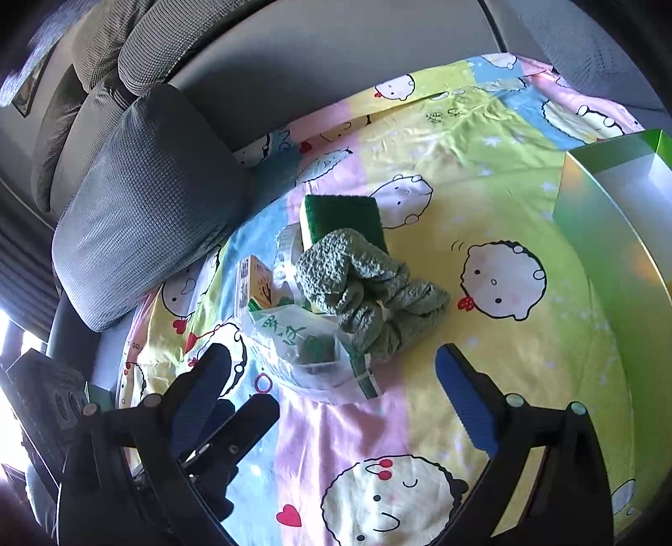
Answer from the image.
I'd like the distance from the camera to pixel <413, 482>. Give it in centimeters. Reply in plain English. Around 12.5 cm.
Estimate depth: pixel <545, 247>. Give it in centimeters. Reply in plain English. Pixel <545, 247> sits about 15.5 cm away.
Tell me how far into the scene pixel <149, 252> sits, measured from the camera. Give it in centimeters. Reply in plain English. It's roughly 35.2 cm from the lens.
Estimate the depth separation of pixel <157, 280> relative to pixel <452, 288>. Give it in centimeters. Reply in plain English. It's 21.0 cm farther away.
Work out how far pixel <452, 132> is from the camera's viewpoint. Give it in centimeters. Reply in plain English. It's roughly 26.8 cm from the lens.
